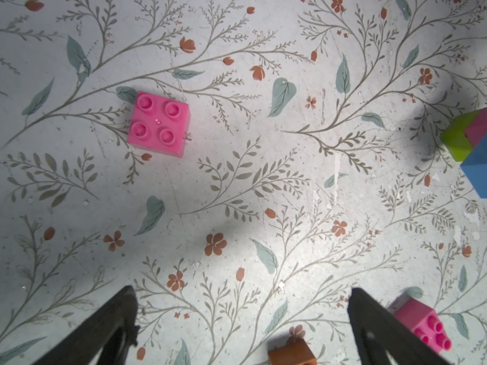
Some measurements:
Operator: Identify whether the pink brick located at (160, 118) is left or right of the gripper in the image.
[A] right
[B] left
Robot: B
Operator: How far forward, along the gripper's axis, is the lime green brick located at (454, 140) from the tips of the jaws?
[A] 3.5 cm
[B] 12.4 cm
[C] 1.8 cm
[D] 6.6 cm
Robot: B
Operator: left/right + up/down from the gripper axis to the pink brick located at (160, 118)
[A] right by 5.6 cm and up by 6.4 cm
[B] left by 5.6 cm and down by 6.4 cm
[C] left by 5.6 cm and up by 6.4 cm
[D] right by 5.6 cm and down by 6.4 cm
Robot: C
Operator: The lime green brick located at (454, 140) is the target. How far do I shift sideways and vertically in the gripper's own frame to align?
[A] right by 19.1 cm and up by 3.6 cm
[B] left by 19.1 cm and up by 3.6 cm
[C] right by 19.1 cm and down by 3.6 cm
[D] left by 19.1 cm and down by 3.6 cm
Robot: A
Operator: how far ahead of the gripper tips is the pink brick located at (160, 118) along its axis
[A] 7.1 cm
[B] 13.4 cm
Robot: A
